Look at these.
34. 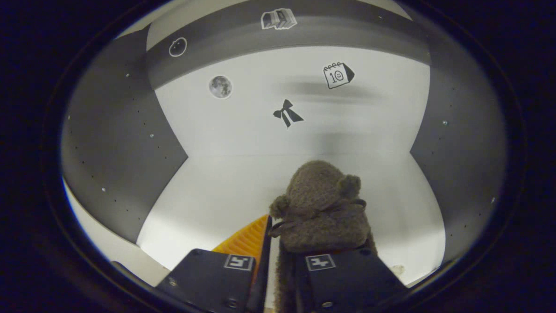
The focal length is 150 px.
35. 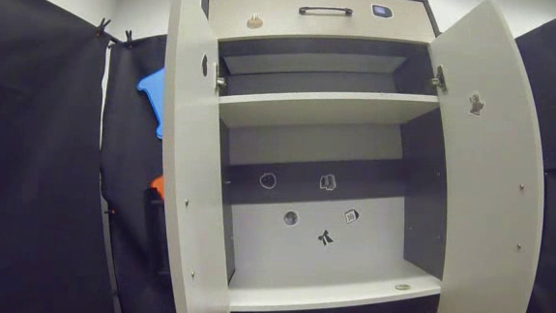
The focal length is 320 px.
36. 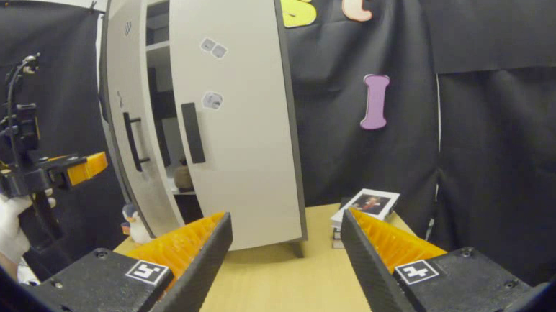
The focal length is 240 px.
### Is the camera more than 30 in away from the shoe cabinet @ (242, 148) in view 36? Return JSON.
{"estimate": false}

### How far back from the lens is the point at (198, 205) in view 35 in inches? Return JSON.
{"estimate_in": 15.3}

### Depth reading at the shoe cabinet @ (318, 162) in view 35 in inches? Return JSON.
{"estimate_in": 32.9}

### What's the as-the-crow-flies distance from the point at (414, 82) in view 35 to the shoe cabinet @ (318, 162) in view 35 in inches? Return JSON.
{"estimate_in": 13.9}

